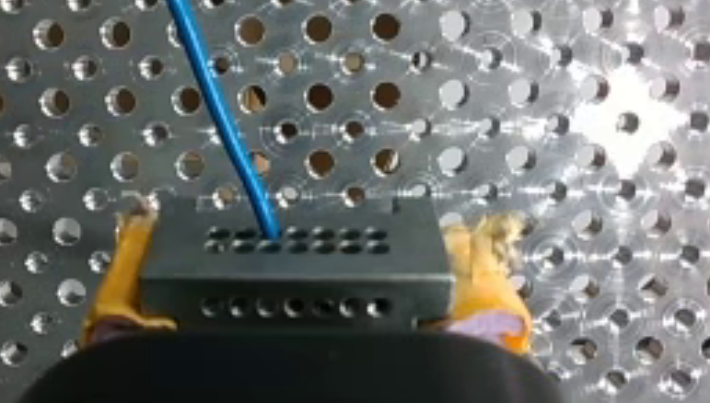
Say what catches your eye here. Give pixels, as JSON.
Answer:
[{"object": "black connector", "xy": [291, 249]}, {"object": "blue cable", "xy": [186, 37]}]

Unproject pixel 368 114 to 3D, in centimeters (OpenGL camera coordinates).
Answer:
(0.4, 2.7, -25.7)

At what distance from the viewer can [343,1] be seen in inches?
9.87

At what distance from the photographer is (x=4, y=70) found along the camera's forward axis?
0.248m

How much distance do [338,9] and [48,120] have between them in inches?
3.74

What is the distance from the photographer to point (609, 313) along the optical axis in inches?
10.93

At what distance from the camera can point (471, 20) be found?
25.8 centimetres

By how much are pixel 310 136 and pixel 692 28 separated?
0.396 feet

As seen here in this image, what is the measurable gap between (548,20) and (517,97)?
2.5 cm

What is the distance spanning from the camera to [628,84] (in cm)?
26.5

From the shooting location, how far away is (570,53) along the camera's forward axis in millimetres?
263

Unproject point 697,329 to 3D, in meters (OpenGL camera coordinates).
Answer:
(0.111, -0.042, -0.279)

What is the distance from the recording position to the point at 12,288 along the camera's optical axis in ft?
0.868

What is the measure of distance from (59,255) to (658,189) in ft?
0.628

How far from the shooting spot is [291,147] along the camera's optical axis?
255 mm
